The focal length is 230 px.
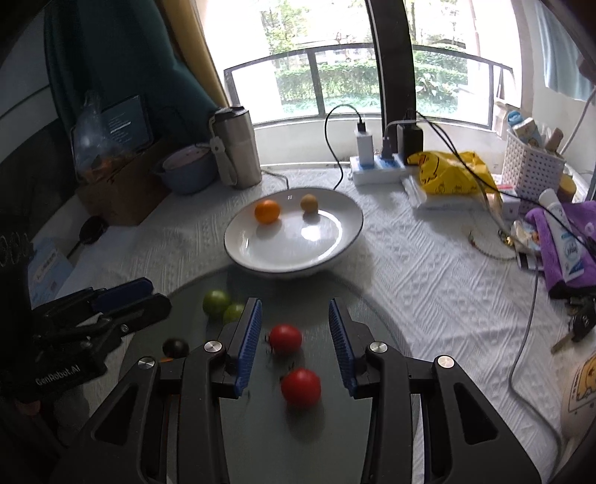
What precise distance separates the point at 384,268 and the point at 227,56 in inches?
84.26

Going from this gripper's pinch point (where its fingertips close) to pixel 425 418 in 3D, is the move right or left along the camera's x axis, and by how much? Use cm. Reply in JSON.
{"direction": "right", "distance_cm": 4.3}

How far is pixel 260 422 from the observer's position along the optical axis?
14.3 cm

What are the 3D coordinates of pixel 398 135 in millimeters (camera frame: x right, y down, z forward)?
(183, -192, 345)

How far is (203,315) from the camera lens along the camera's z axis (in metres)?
0.235

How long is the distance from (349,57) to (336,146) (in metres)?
0.769

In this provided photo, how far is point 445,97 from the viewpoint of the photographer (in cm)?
126.4

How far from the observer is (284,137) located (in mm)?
1793

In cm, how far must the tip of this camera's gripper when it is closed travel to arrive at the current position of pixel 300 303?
10.1

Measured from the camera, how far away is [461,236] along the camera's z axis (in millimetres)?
240

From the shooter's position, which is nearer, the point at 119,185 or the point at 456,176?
the point at 456,176

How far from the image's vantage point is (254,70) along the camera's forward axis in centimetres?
151.1

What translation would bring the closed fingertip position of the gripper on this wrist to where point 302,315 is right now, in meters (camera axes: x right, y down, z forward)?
(0.007, 0.034, 0.086)

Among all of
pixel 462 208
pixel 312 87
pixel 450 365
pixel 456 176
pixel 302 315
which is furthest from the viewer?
pixel 312 87

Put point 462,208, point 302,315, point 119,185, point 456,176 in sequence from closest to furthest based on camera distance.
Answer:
point 302,315 → point 456,176 → point 462,208 → point 119,185

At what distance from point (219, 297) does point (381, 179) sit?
1.028 feet

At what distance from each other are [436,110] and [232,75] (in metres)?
1.745

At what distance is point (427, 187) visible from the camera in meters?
0.275

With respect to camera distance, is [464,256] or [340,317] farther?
[464,256]

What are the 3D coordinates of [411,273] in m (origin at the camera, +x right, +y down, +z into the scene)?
(0.126, 0.033, 0.224)

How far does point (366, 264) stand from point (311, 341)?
0.108 metres

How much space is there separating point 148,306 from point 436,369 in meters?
0.160

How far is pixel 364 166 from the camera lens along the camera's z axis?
0.372 meters

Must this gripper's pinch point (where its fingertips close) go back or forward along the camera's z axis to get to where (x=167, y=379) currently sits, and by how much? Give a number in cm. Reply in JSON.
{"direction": "back", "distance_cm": 6.9}

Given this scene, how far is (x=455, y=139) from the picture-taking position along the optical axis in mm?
1358

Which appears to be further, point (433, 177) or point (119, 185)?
point (119, 185)

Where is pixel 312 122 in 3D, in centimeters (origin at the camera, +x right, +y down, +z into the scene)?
(14.1, -96.7, 165.4)
